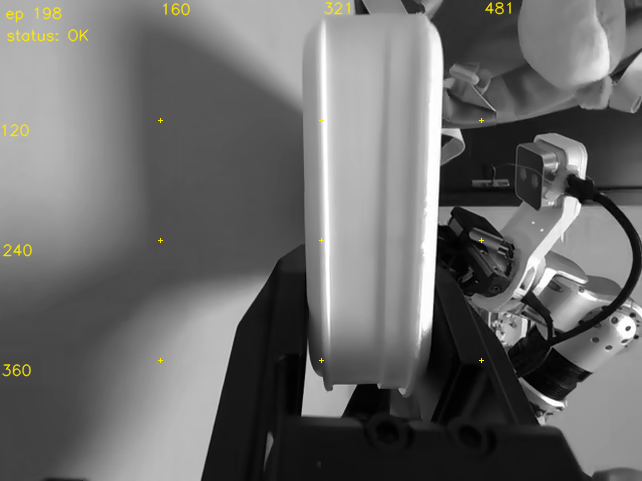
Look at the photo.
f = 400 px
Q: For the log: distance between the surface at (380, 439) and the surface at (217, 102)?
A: 13.4 centimeters.
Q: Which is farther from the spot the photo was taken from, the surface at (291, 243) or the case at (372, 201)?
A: The surface at (291, 243).
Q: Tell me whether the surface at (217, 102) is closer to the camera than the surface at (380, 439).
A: No.
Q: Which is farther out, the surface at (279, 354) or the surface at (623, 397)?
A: The surface at (623, 397).
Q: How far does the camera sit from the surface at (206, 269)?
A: 15.1 centimeters.
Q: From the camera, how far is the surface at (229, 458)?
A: 6.1 centimeters.
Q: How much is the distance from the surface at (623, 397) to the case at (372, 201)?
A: 177.5 centimeters.
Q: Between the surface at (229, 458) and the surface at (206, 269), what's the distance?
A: 9.7 centimeters.
